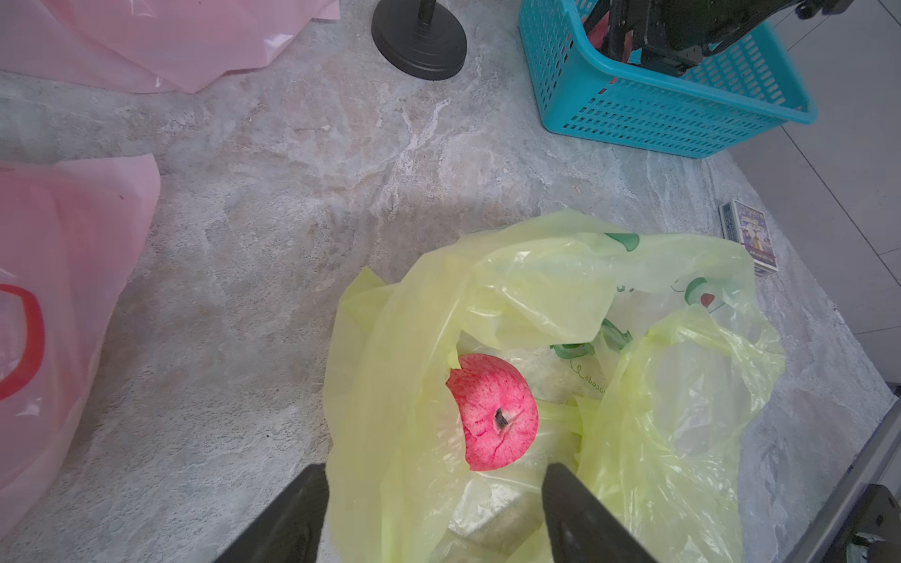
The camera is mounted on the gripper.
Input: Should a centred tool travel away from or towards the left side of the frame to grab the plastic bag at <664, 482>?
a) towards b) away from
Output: b
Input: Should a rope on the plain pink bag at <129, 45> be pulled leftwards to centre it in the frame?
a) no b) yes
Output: a
